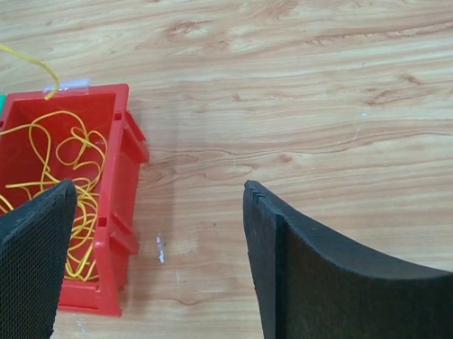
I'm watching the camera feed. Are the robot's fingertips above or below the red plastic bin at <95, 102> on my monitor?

below

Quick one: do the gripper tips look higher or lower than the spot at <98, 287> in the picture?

higher

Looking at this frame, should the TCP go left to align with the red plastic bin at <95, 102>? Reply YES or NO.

YES

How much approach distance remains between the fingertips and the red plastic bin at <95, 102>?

6.5in

